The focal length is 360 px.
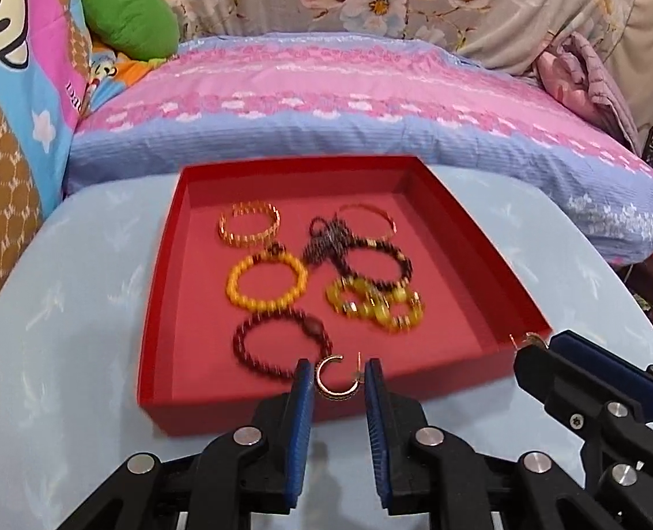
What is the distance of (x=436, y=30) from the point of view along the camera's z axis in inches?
39.44

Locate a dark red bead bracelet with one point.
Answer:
[280,343]

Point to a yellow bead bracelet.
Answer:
[267,280]

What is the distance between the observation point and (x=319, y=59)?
0.779m

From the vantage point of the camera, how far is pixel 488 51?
0.999 m

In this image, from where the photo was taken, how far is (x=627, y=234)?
49.6 centimetres

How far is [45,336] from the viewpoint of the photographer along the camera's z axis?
0.705 feet

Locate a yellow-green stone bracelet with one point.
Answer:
[376, 303]

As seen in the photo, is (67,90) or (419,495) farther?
(67,90)

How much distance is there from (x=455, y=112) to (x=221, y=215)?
456mm

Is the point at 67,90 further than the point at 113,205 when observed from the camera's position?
Yes

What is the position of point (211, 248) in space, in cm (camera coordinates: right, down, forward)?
(-10.1, -1.5, 29.9)

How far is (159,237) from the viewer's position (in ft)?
1.018

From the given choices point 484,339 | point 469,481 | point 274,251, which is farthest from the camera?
point 274,251

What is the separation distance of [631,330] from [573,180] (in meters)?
0.340

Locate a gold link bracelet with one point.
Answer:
(249, 225)

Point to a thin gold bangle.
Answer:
[366, 220]

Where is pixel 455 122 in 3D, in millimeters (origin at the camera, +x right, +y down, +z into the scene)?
(204, -229, 508)

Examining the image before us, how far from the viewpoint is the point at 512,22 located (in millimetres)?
886

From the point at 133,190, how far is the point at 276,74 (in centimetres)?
41.1

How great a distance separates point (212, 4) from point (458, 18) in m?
0.820

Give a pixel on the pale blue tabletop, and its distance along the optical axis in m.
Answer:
[49, 363], 0.199 m

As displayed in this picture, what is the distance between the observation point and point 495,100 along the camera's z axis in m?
0.697
